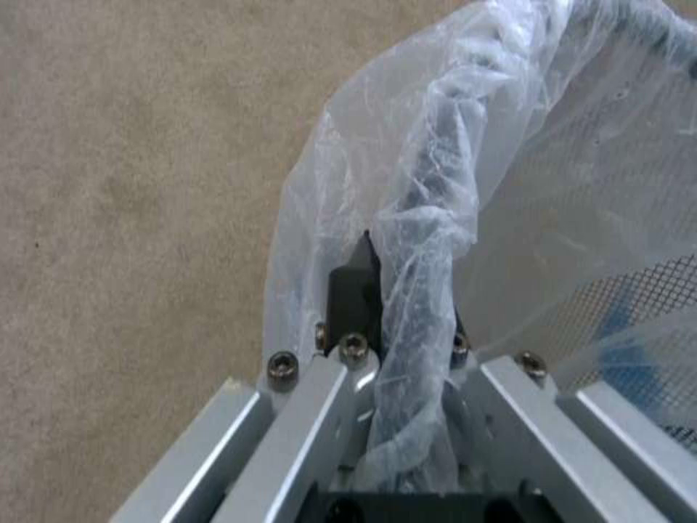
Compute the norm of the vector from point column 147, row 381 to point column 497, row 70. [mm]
381

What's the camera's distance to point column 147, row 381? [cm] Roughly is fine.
36

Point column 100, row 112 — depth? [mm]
459

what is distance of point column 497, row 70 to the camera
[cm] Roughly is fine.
11

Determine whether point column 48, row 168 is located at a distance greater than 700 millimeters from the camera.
No

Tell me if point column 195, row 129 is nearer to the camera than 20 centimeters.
No

